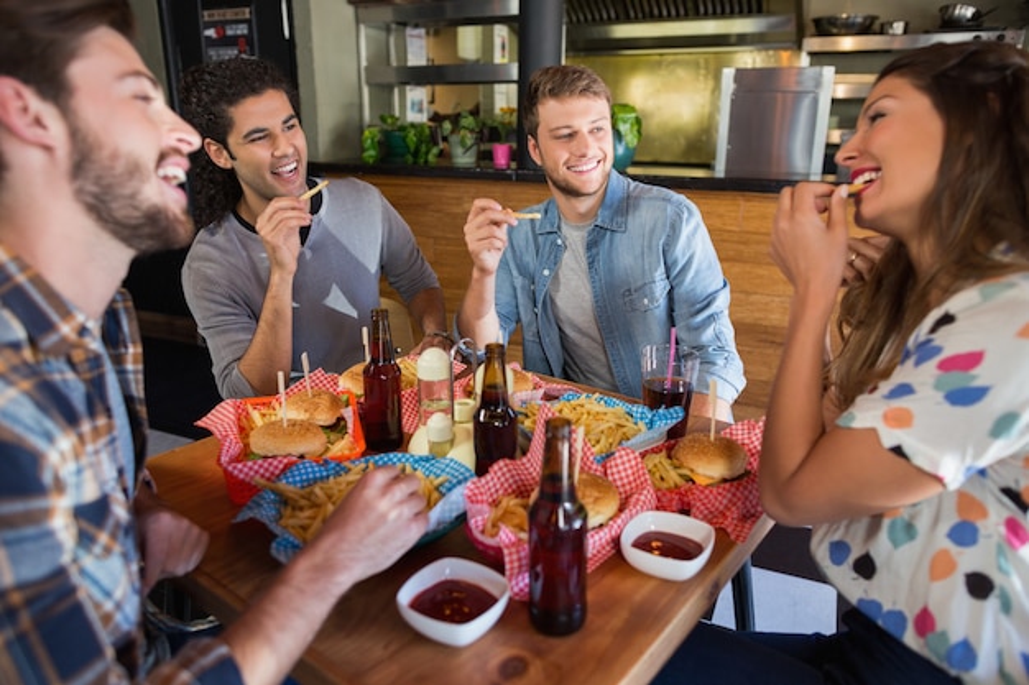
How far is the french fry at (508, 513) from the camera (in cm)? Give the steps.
Opposite edges: (482, 525), (528, 525)
Real span: about 6.9 cm
Apparent span = 528 - 482 = 46 px
Focal length: about 730 px
Distance from the camera = focal length * real span / apparent span = 730 * 6.9 / 46 = 109.5 cm
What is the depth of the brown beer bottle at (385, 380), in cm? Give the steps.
Opposite edges: (377, 308), (384, 453)
Real span: about 29.9 cm
Apparent span = sqrt((384 - 377)^2 + (453 - 308)^2) = 145 px
Distance from the camera = focal length * real span / apparent span = 730 * 29.9 / 145 = 150.5 cm
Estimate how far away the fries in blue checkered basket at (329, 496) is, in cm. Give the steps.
Opposite edges: (280, 509), (444, 482)
Real span: about 26.2 cm
Apparent span = sqrt((444 - 280)^2 + (509 - 482)^2) = 166 px
Distance from the camera = focal length * real span / apparent span = 730 * 26.2 / 166 = 115.2 cm
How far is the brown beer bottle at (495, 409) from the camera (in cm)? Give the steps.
Opposite edges: (487, 343), (487, 472)
Real span: about 23.6 cm
Apparent span = 472 - 343 = 129 px
Distance from the camera = focal length * real span / apparent span = 730 * 23.6 / 129 = 133.6 cm
